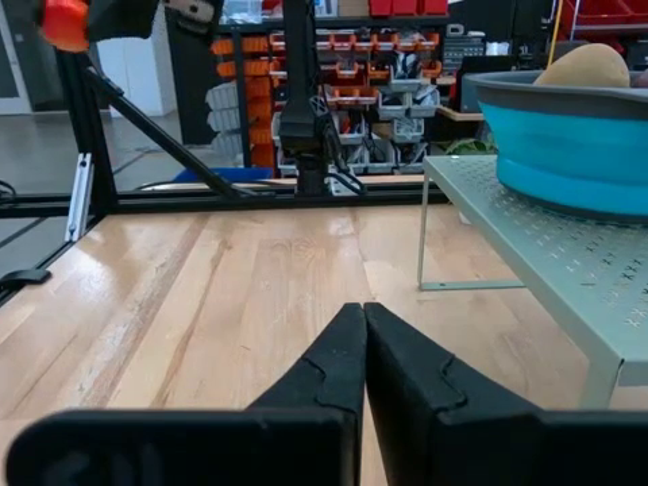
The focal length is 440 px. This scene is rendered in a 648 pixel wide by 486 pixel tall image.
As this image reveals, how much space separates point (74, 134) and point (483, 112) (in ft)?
2.123

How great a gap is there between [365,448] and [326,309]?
0.182 metres

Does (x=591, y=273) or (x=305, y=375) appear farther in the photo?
(x=591, y=273)

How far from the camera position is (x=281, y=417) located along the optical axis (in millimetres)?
35

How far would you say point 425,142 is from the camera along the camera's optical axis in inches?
95.13

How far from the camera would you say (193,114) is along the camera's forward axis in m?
4.396

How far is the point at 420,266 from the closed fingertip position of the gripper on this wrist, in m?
0.397

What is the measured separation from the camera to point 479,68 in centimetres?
227.2

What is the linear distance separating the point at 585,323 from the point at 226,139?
2.898m

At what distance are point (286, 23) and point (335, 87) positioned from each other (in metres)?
1.769

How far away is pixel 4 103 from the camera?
5.093m

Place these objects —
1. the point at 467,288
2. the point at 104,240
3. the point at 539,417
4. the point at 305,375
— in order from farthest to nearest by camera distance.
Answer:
the point at 104,240
the point at 467,288
the point at 305,375
the point at 539,417

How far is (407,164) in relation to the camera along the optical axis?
2463mm

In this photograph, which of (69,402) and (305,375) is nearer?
(305,375)

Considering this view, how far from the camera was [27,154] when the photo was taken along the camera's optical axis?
385.8cm

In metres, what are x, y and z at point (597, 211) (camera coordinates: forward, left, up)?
(0.263, -0.164, 0.019)

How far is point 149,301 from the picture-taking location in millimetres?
489

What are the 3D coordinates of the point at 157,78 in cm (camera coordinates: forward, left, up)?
(480.5, 184.6, 181.5)

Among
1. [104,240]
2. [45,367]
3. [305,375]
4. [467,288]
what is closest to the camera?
[305,375]

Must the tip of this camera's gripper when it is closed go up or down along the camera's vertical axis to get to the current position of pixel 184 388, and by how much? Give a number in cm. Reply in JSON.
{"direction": "down", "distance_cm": 10.2}

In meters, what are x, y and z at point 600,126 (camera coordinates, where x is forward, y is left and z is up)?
(0.228, -0.143, 0.061)

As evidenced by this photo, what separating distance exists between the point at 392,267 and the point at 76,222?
485 mm

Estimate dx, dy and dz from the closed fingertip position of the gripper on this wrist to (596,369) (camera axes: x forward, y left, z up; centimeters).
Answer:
(6.1, -9.7, -3.0)

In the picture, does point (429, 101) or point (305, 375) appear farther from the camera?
point (429, 101)

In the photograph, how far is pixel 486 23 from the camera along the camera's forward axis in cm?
441.3

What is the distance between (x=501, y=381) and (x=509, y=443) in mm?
364

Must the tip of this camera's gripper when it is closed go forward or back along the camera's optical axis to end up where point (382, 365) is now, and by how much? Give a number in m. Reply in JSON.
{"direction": "back", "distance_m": 0.027}
